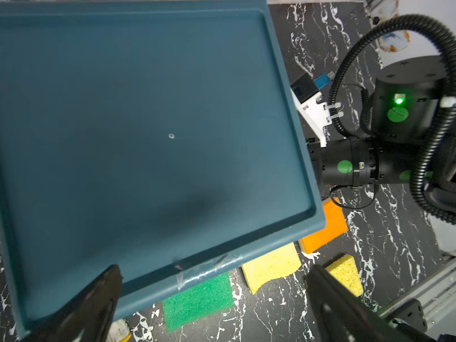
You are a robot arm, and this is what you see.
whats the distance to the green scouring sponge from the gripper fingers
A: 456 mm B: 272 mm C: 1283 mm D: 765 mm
B: 272 mm
